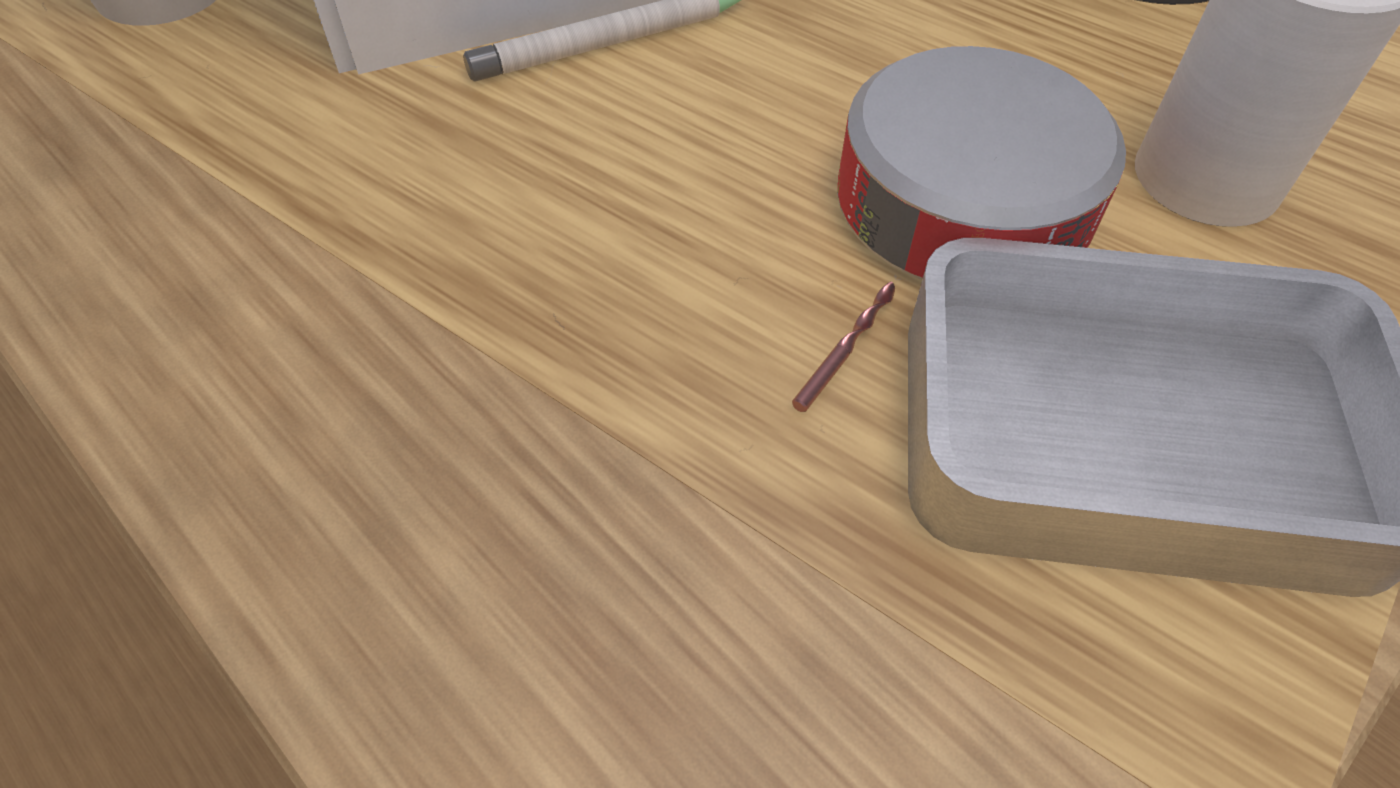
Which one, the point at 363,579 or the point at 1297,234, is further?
the point at 1297,234

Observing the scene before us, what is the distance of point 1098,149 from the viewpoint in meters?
0.288

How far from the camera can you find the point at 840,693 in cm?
22.6

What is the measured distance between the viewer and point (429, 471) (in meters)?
0.261

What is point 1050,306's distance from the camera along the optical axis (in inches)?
11.38

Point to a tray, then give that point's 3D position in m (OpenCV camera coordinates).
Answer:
(1157, 415), at (0.128, 0.006, 0.270)

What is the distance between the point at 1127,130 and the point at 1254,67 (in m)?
0.072

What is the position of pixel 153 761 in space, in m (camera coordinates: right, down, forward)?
(-0.627, 0.422, 1.106)

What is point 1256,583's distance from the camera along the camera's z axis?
24.2 cm

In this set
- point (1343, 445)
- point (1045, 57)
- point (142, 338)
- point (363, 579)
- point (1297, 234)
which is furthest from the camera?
point (1045, 57)

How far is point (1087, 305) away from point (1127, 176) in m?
0.075

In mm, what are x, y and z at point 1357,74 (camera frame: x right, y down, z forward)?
(187, -91, 274)

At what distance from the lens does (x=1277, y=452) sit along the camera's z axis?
0.864 feet

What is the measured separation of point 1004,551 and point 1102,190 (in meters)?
0.113

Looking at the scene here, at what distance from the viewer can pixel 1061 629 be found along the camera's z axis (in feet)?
0.774

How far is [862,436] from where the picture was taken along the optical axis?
0.269m

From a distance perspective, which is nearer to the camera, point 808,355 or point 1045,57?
point 808,355

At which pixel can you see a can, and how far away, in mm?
[975,155], 286 mm

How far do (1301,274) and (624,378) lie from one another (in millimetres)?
193
